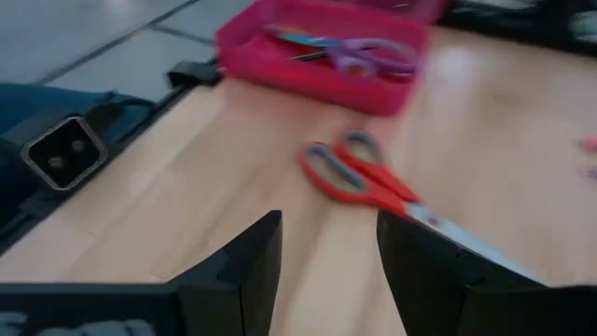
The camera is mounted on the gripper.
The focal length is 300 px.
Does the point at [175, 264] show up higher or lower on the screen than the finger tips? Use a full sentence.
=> The point at [175, 264] is lower in the photo.
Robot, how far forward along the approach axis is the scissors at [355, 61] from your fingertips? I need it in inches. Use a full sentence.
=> Measured along the approach axis, the fingertips are short of the scissors at [355, 61] by 9.4 inches.
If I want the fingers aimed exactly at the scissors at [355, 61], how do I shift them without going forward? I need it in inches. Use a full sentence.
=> Relative to where the gripper currently aims, the scissors at [355, 61] lie 1.9 inches to the right and 2.0 inches up.
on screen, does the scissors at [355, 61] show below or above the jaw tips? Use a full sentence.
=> The scissors at [355, 61] appears above the jaw tips in the shot.
